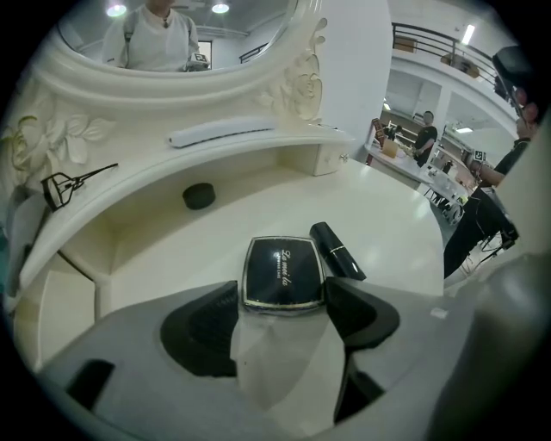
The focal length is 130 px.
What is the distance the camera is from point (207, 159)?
0.105 m

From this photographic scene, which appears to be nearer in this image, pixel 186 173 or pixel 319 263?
pixel 319 263

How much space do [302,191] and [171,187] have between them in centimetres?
22.2

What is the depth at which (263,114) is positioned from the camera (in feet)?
0.716

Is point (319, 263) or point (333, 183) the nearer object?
point (319, 263)

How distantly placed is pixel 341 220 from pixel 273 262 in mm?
127

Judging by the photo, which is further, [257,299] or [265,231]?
[265,231]

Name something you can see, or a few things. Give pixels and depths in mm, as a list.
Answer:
- compact (282,271): 100 mm

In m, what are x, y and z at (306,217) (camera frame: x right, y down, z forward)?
(0.038, -0.002, 0.180)

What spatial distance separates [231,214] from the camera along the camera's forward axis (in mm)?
174

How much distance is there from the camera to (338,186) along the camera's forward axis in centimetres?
25.7

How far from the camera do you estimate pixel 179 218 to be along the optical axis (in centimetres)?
16.0

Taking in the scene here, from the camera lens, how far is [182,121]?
133 mm

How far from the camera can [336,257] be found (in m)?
0.113

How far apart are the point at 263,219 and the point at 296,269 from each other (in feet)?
0.289

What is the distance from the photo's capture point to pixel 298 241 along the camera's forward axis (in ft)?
0.401

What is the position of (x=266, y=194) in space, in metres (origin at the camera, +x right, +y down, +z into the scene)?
(-0.021, -0.041, 0.215)

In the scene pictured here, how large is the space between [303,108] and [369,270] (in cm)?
36.4
